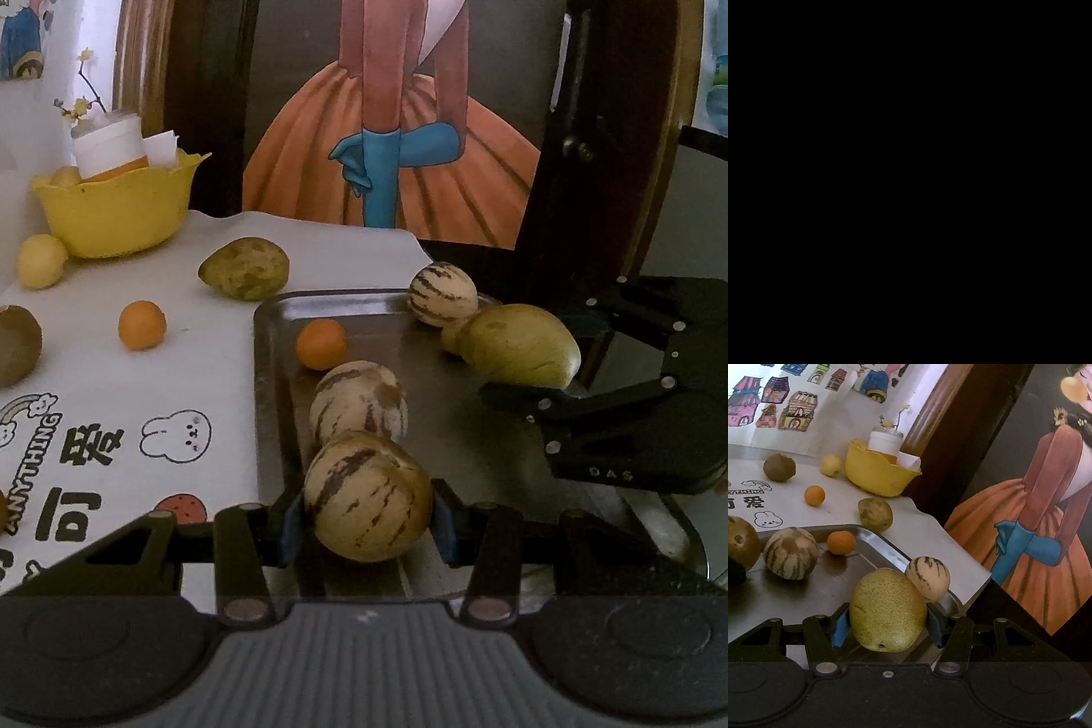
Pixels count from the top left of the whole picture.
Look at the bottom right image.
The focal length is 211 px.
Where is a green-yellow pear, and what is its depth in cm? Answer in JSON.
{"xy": [887, 610], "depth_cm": 11.7}
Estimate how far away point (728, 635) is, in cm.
11.0
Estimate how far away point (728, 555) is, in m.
0.117
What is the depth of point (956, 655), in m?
0.062
